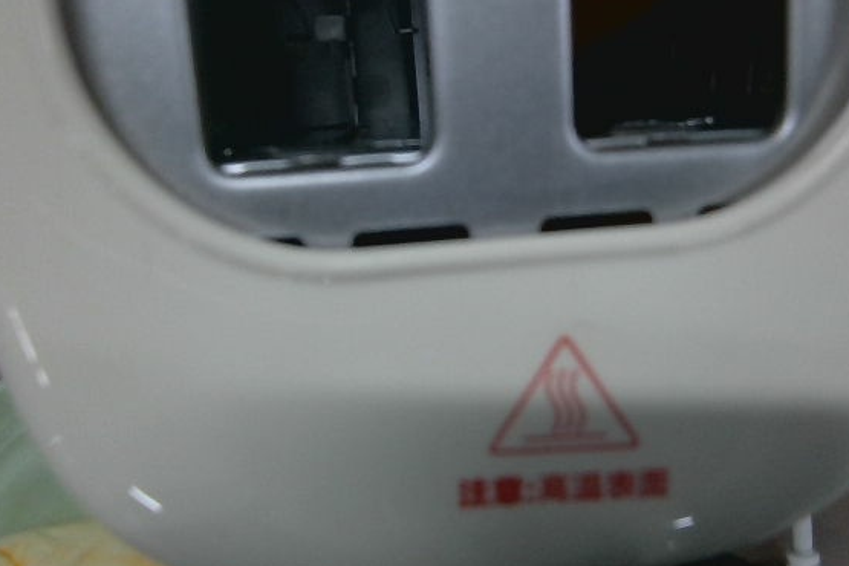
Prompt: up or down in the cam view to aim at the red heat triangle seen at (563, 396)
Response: up

